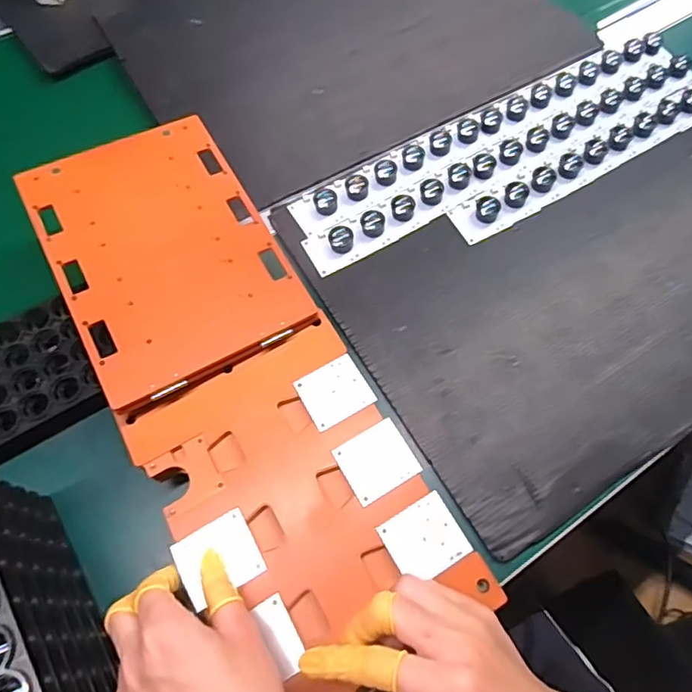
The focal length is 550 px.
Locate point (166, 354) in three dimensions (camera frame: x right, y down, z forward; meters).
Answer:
(-0.129, 0.006, 0.405)

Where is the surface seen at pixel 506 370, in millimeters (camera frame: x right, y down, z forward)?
(129, 19, 432)

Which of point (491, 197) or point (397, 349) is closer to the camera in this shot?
point (397, 349)

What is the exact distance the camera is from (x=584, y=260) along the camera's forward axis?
47.6 centimetres

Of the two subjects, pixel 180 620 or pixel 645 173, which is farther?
pixel 645 173

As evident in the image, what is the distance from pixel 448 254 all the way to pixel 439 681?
1.075ft

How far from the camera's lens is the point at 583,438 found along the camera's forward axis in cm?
41.1

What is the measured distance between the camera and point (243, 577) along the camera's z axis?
35.6 cm

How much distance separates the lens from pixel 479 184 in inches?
20.13

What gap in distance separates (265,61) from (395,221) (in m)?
0.277

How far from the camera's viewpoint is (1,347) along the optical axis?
448mm

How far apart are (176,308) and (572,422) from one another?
0.317 m

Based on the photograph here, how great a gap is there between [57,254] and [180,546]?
241mm

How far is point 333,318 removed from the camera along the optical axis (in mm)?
463

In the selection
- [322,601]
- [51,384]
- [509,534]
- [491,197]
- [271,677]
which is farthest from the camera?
[491,197]

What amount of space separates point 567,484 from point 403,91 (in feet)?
1.436

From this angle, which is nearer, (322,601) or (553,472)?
(322,601)

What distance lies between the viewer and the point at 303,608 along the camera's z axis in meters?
0.350

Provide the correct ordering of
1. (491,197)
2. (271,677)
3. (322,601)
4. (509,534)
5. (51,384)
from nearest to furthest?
(271,677), (322,601), (509,534), (51,384), (491,197)

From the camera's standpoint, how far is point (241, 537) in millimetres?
368

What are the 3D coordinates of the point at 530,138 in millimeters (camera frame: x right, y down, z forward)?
(183, -206, 521)

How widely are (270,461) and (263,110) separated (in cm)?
38.5

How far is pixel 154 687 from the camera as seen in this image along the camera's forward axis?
290 mm
